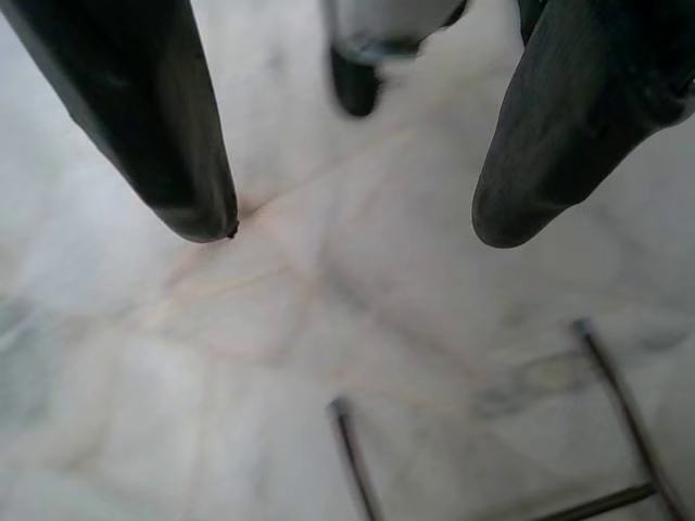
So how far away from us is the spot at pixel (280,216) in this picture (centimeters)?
Roughly 61.5cm

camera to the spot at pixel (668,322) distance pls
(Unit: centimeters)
Roughly 80.4cm

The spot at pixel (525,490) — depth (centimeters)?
Roughly 79.3cm

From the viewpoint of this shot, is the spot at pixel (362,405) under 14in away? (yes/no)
No

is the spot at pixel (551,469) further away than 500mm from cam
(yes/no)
Yes

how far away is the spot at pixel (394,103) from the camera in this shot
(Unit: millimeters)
Roughly 604mm

